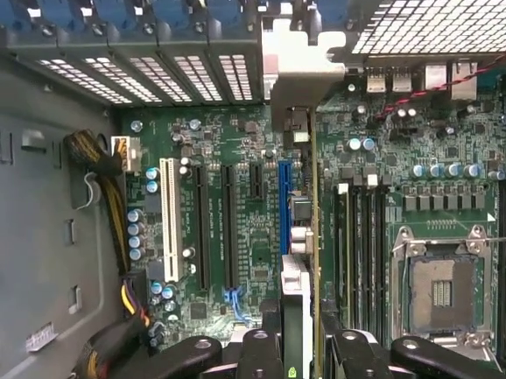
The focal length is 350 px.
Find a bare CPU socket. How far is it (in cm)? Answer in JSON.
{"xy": [442, 291], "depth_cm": 25.8}
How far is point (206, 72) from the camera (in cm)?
17.6
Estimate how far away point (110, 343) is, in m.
0.190
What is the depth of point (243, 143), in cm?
25.0
